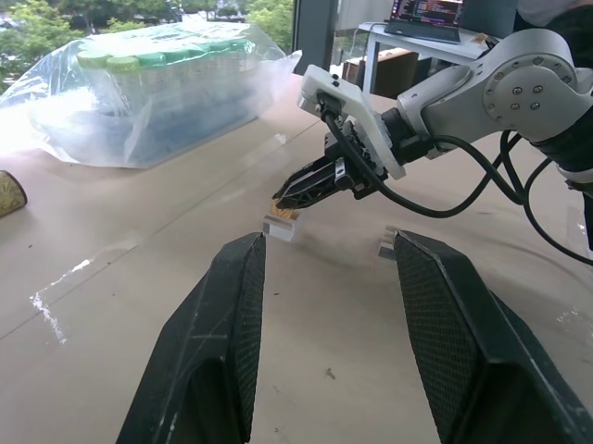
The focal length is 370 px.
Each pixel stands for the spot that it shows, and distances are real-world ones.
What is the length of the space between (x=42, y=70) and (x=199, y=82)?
0.579 feet

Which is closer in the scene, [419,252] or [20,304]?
[419,252]

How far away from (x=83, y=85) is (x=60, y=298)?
251 millimetres

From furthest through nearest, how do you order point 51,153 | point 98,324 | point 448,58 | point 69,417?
1. point 448,58
2. point 51,153
3. point 98,324
4. point 69,417

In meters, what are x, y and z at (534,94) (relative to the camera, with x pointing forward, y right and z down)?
(0.239, 0.158, -0.086)

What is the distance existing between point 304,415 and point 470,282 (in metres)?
0.18

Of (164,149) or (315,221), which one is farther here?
(164,149)

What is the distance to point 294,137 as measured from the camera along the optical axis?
54.1 cm

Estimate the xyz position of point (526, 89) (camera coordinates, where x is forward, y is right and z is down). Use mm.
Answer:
(238, 153, -89)

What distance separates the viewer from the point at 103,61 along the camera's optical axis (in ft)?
1.30

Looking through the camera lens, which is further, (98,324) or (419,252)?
(98,324)

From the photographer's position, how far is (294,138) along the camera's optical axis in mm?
538

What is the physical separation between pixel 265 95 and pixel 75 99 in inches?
10.63

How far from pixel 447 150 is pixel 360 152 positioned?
0.228ft

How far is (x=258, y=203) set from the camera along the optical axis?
402 millimetres

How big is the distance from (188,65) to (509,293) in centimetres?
43.0

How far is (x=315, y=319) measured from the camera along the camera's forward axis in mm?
278

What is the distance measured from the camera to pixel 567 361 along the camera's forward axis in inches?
10.49

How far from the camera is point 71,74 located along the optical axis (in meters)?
0.41

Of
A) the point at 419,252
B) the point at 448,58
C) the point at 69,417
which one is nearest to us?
the point at 419,252

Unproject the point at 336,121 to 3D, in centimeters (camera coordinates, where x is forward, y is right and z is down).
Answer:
(28.6, 3.2, -8.0)

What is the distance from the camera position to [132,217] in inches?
14.46

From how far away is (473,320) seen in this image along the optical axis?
0.06 metres
